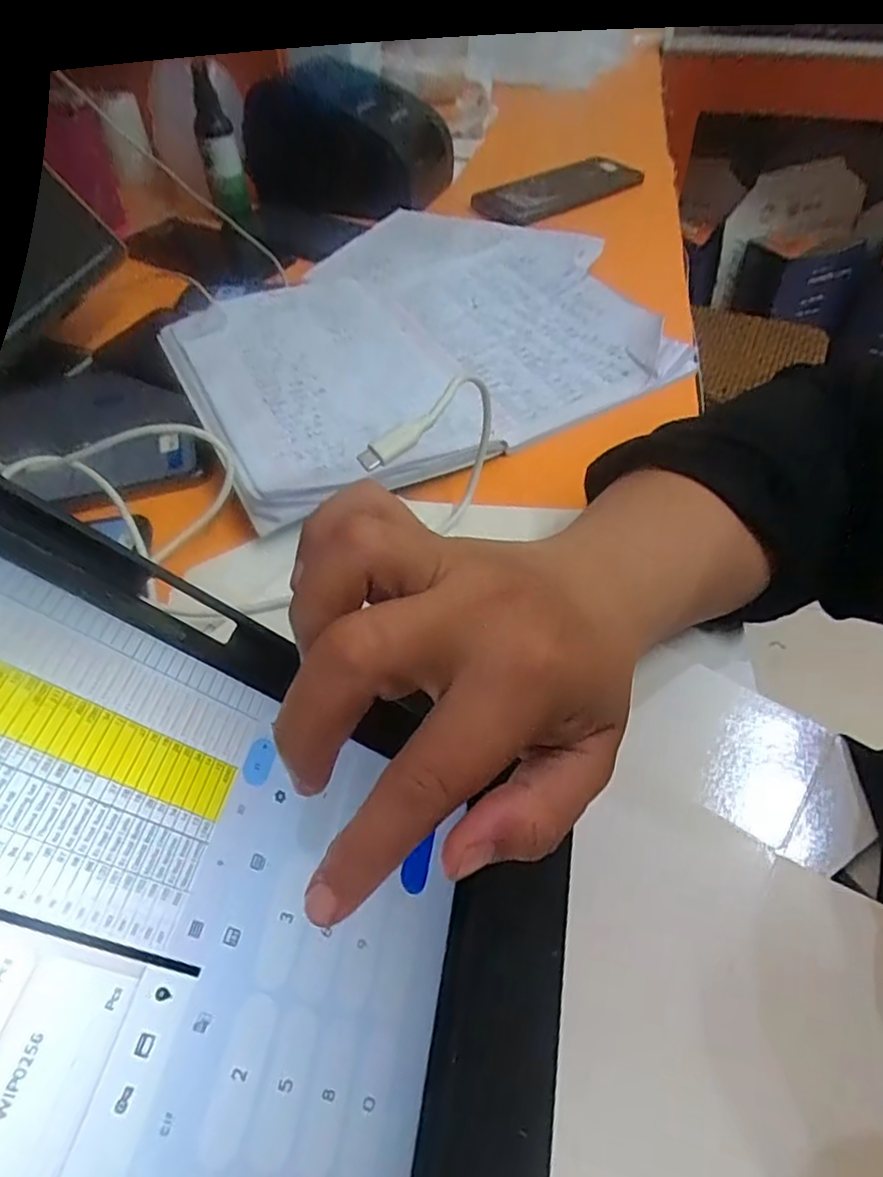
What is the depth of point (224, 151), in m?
0.620
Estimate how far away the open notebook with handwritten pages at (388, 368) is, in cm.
48.1
